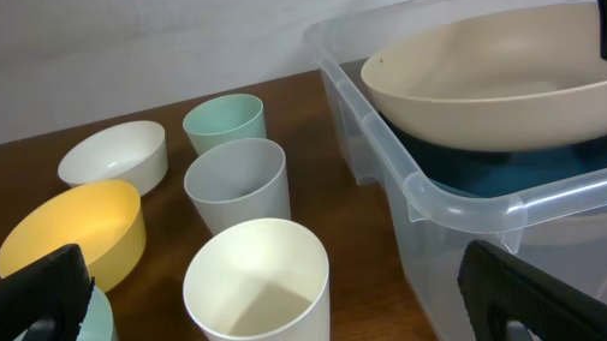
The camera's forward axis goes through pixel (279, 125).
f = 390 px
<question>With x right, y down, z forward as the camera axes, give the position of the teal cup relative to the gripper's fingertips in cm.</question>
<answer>-5.4, -4.0, 30.4</answer>
